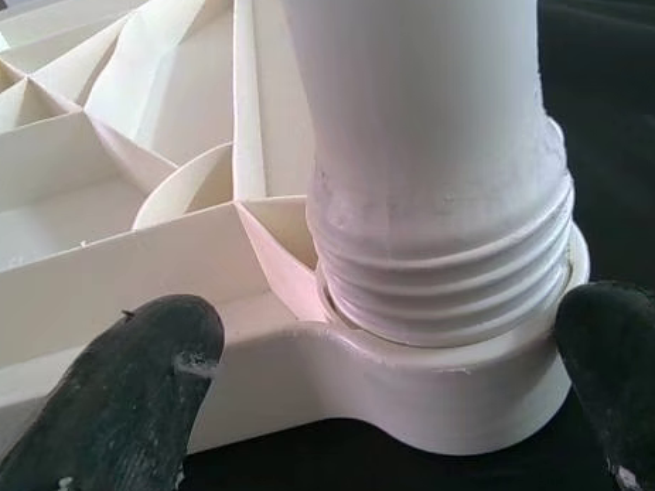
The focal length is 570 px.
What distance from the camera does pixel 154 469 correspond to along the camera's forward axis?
0.07 m

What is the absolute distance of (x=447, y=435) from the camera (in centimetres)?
10.0

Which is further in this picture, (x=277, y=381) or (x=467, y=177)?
(x=277, y=381)

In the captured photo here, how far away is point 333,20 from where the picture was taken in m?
0.07

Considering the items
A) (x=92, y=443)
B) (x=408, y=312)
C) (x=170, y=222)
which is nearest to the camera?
(x=92, y=443)

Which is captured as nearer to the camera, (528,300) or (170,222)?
(528,300)

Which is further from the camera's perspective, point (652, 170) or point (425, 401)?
point (652, 170)

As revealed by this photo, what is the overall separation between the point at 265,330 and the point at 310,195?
29 millimetres

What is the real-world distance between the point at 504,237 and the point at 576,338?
0.065 ft

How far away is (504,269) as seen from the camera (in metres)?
0.08

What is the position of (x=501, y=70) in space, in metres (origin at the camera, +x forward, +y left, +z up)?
(0.068, -0.021, 0.021)

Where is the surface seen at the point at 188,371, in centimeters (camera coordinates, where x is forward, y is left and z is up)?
(8.3, 2.0, -1.8)

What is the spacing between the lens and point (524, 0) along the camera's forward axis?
0.07 metres

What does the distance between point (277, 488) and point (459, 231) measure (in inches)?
2.70

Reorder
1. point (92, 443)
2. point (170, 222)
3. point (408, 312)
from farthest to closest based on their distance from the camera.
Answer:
point (170, 222)
point (408, 312)
point (92, 443)

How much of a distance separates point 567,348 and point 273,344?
0.05 meters

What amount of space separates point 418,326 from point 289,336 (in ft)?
0.09

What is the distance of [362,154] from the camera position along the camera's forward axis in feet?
0.24

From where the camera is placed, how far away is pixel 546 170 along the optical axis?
0.08 meters

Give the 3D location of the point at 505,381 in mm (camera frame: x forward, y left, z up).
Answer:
(92, -29, -22)

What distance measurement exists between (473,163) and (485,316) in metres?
0.03

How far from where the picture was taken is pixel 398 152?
2.80 inches

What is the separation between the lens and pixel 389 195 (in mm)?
76
